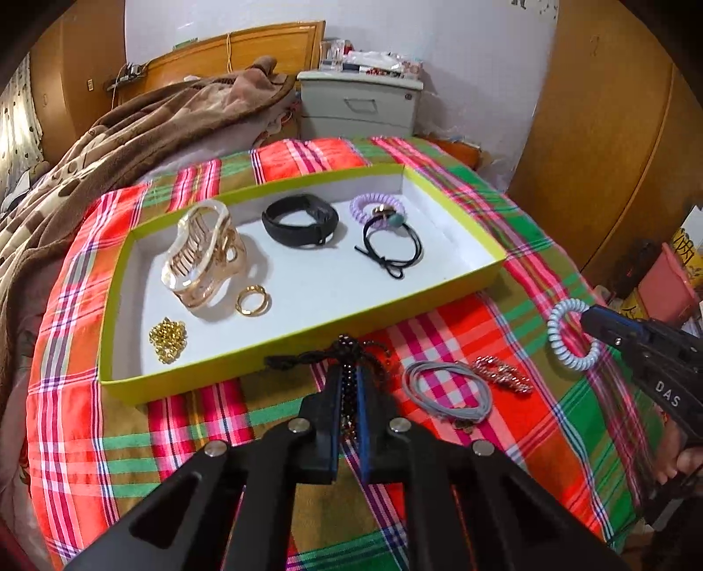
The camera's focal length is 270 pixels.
Camera-to-shallow box at pixel 281,348 range?
A. 244 mm B. 131 mm
B
Along the camera's depth axis, how much farther is point 245,117 than point 397,312?
A. 364 mm B. 760 mm
A
Check: the plaid bedspread at pixel 132,422 nearer than 200 mm to camera?
A. Yes B. No
A
farther from camera: the rhinestone clip at pixel 503,374 or point 372,274?
A. the rhinestone clip at pixel 503,374 B. point 372,274
B
Point 207,351 is how far from the camera?
A. 150 mm B. 530 mm C. 282 mm
A
Range to point 137,293?
A. 36 mm B. 373 mm C. 78 mm D. 171 mm
D
